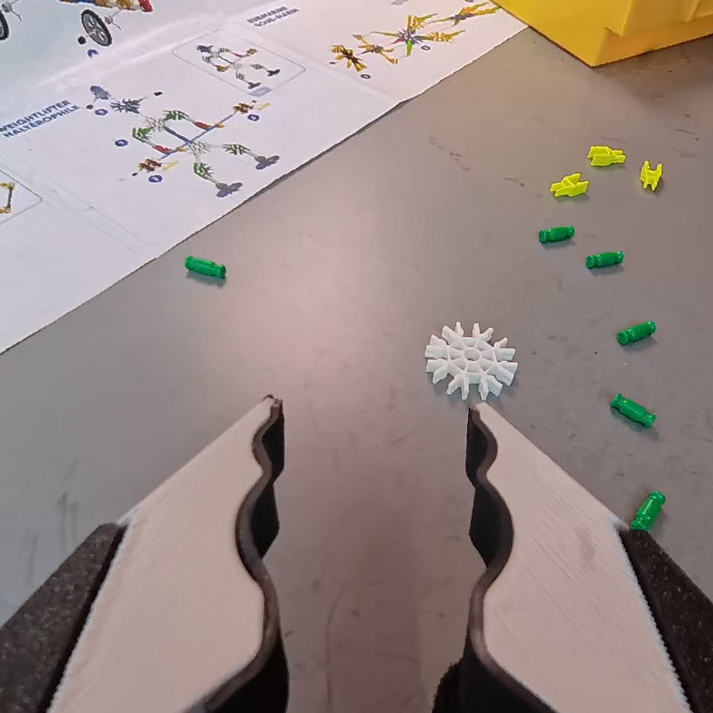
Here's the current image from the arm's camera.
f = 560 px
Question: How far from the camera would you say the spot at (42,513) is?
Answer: Roughly 185 mm

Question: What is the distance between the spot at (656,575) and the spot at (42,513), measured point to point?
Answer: Roughly 187 mm

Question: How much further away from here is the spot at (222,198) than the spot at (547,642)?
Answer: Roughly 239 mm

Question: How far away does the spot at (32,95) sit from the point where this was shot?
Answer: Roughly 355 mm

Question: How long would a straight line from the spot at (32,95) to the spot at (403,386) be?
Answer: Roughly 280 mm

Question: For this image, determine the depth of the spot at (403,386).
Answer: Roughly 229 mm

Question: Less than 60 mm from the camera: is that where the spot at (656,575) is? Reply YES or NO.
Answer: NO

